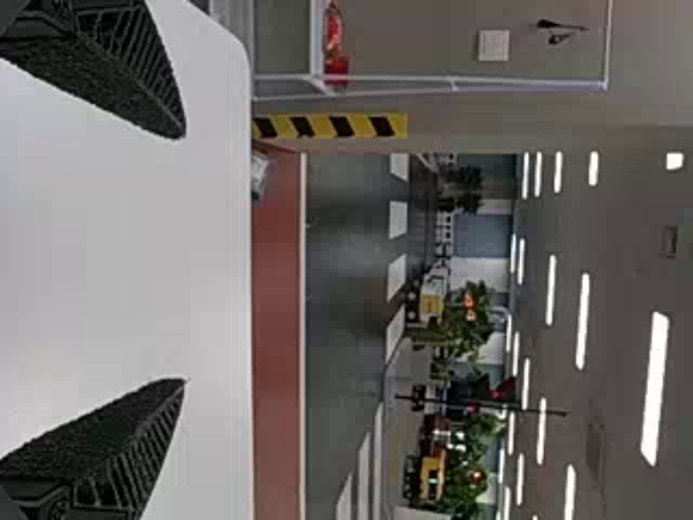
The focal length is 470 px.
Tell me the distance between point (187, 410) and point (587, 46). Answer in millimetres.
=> Straight line: 2095 millimetres.
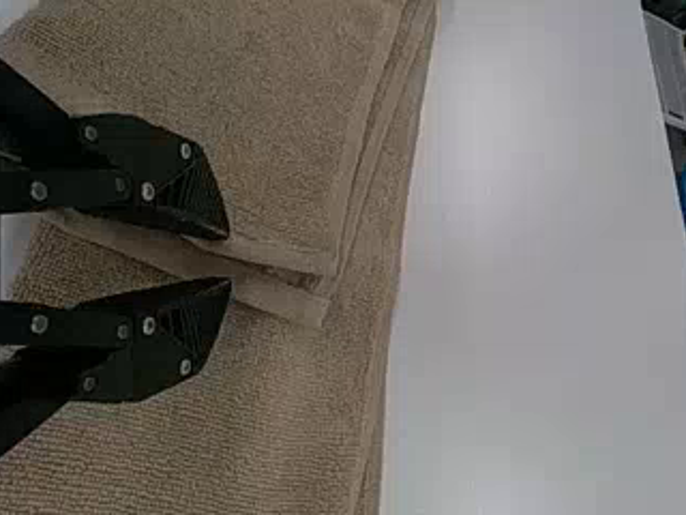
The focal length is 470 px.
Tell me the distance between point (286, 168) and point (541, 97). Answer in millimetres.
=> Straight line: 237 millimetres.
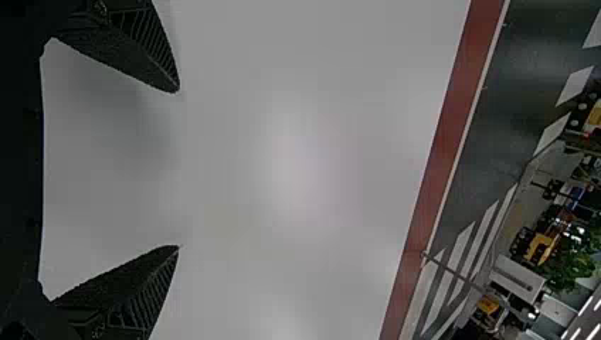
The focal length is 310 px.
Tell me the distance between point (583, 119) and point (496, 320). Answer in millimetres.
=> Straight line: 4912 millimetres.
